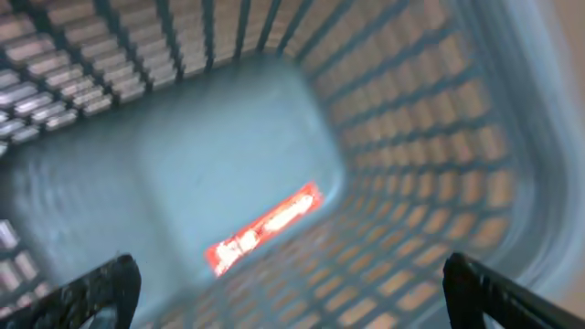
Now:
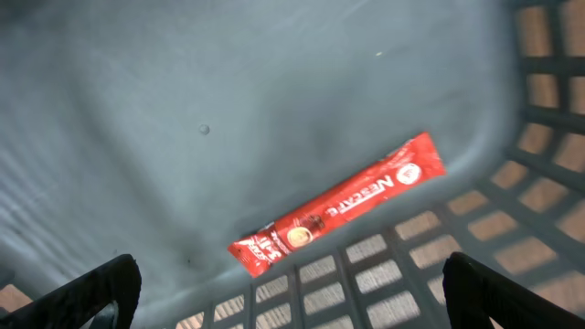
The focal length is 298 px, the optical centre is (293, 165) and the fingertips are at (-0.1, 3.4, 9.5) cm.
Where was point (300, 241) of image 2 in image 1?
[248, 245]
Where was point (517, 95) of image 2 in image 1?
[347, 165]
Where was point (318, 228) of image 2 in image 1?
[259, 235]
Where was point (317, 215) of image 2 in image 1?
[258, 228]
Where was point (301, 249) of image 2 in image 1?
[250, 251]
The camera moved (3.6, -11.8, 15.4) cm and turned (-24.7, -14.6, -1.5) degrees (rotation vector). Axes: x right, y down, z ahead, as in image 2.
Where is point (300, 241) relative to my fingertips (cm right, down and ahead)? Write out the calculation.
Match in image 1: (248, 245)
Lens distortion: small
Corrected for the turn = (248, 245) rotated by (24.7, 14.6, 1.5) degrees = (325, 113)
Shift in y = 113 - 241 = -128 px
Pixels from centre = 113 - 165 = -52 px
Depth = (focal length * move down - pixels from centre * move ahead) / shift = (298 * (-11.8) - (-52) * 15.4) / (-128) = (-3516.4 - (-800.8)) / (-128) = -2715.6 / (-128) = 21.2 cm
Right of the camera = (x - centre x) * depth / focal length = (300 - 293) * 21.2 / 298 = 0.5 cm
Down from the camera = (y - centre y) * depth / focal length = (241 - 165) * 21.2 / 298 = 5.4 cm
Offset = (right, down, depth) - fingertips = (0.5, 5.4, 21.2) - (-0.1, 3.4, 9.5) = (0.6, 2.0, 11.7) cm
Between the fingers? no
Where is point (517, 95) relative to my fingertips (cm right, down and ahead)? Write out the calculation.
Match in image 1: (347, 165)
Lens distortion: small
Corrected for the turn = (347, 165) rotated by (24.7, 14.6, 1.5) degrees = (445, 24)
Shift in x = 445 - 517 = -72 px
Pixels from centre = 445 - 293 = 152 px
Depth = (focal length * move right - pixels from centre * move ahead) / shift = (298 * 3.6 - 152 * 15.4) / (-72) = (1072.8 - 2340.8) / (-72) = -1268 / (-72) = 17.6 cm
Right of the camera: about 13.4 cm
Down from the camera: about -4.2 cm
Offset = (right, down, depth) - fingertips = (13.4, -4.2, 17.6) - (-0.1, 3.4, 9.5) = (13.5, -7.6, 8.1) cm
Between the fingers? no
